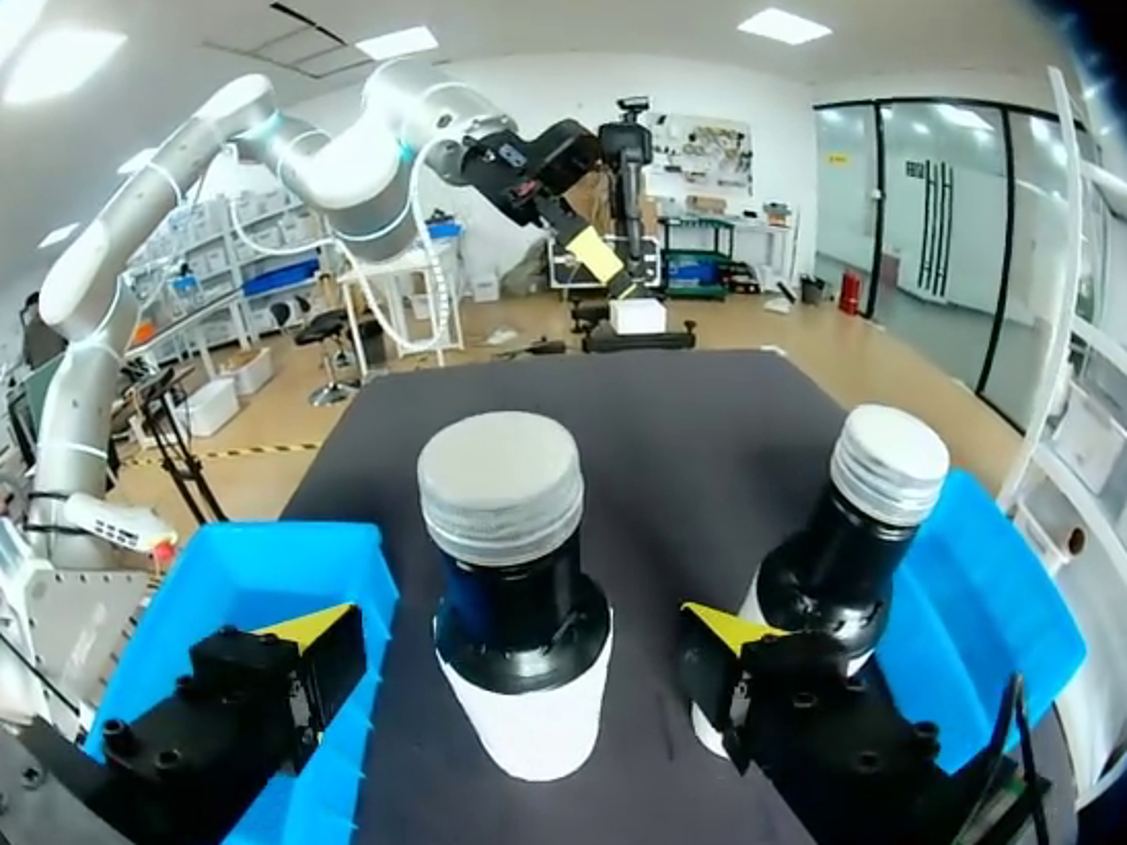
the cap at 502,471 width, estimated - 0.036 m.
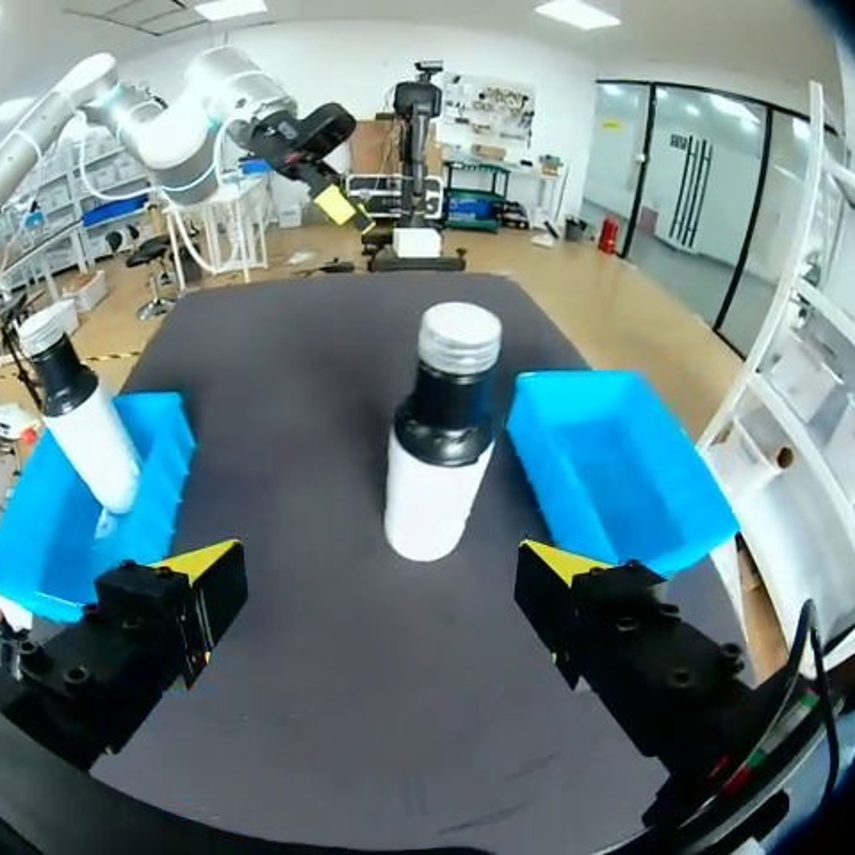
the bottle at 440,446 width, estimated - 0.060 m.
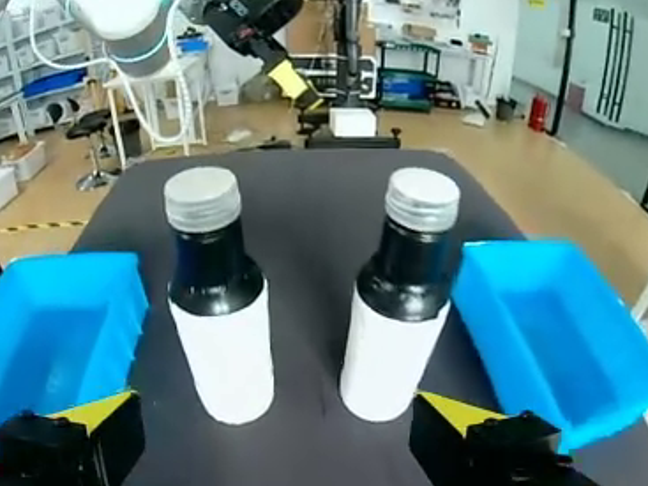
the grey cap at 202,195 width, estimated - 0.037 m.
